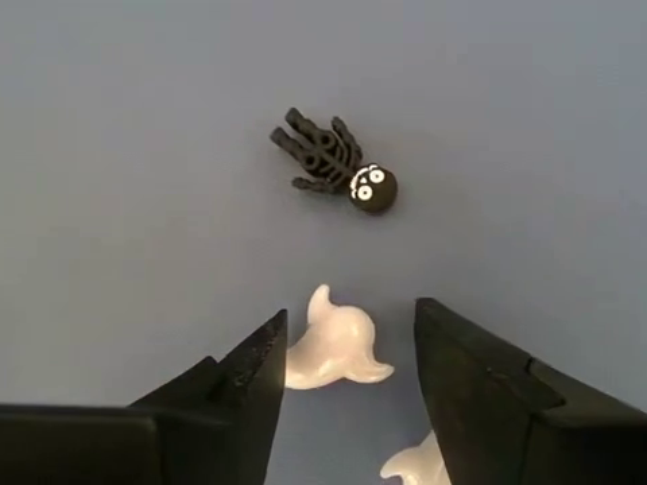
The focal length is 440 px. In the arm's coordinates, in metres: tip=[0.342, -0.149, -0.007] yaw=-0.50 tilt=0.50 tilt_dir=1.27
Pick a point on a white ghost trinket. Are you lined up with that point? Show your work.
White ghost trinket: pixel (330, 342)
Spot straight below the gripper: (339, 323)
Error right in the picture ≈ -0.002 m
Error up in the picture ≈ -0.005 m
Picture right, in the arm's axes = (cos(yaw), sin(yaw)) = (cos(-0.50), sin(-0.50)) = (0.878, -0.479)
Picture up, in the arm's axes = (-sin(yaw), cos(yaw)) = (0.479, 0.878)
Move = error right · picture right + error up · picture up = -0.002 · (0.878, -0.479) + (-0.005) · (0.479, 0.878) = (-0.004, -0.003) m
Target = tip + move = (0.342, -0.149) + (-0.004, -0.003) = (0.338, -0.152) m
Length of the move = √((-0.004)² + (-0.003)²) = 0.005 m
Lined up (within 0.02 m)? 0.005 < 0.02, so yes
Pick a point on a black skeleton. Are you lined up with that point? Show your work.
Black skeleton: pixel (333, 159)
Spot straight below the gripper: (339, 323)
Error right in the picture ≈ -0.001 m
Error up in the picture ≈ 0.039 m
Picture right, in the arm's axes = (cos(yaw), sin(yaw)) = (cos(-0.50), sin(-0.50)) = (0.878, -0.479)
Picture up, in the arm's axes = (-sin(yaw), cos(yaw)) = (0.479, 0.878)
Move = error right · picture right + error up · picture up = -0.001 · (0.878, -0.479) + 0.039 · (0.479, 0.878) = (0.018, 0.035) m
Target = tip + move = (0.342, -0.149) + (0.018, 0.035) = (0.360, -0.114) m
Length of the move = √(0.018² + 0.035²) = 0.039 m
Lined up (within 0.02 m)? 0.039 ≥ 0.02, so no
